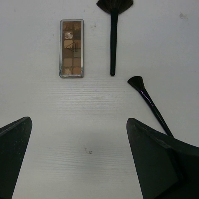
The distance from the fingertips to the black fan brush at (112, 37) is 25.7 cm.
The forward offset of the small black brush at (149, 104) from the gripper's fingertips along the approach axis is 12.5 cm.
Laterally, the small black brush at (149, 104) lies away from the gripper tips by 13.6 cm right.
